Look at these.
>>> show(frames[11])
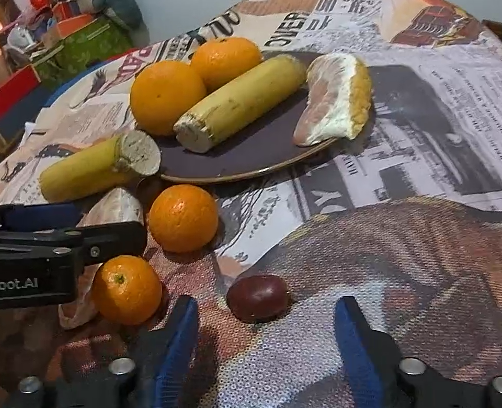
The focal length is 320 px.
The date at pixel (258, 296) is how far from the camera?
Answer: Around 12.8 cm
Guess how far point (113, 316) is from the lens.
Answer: Around 13.5 cm
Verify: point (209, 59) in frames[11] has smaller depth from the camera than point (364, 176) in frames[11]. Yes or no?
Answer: No
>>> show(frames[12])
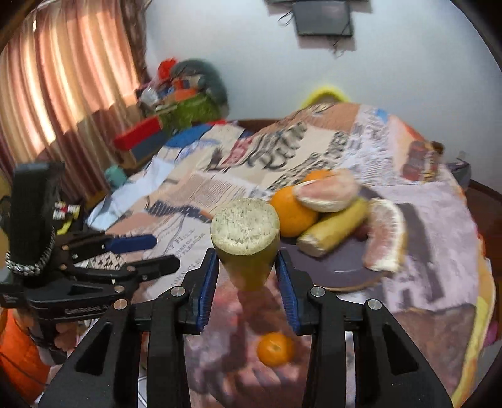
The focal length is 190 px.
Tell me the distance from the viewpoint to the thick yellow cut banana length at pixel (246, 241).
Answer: Around 9.7 cm
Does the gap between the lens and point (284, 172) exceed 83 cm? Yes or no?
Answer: No
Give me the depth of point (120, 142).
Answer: Around 88.5 cm
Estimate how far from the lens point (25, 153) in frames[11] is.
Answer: Around 39.7 cm
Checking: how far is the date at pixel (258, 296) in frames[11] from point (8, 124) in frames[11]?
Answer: Around 118.2 cm
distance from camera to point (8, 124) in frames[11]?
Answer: Around 87.7 cm
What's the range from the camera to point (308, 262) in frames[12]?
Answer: Around 21.9 cm
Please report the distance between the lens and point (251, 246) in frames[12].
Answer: Around 9.6 cm
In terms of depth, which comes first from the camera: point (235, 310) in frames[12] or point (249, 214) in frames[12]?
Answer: Point (249, 214) in frames[12]
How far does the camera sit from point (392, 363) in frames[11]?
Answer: Around 7.3 cm
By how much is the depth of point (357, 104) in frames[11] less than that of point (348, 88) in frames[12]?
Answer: 87.0 cm
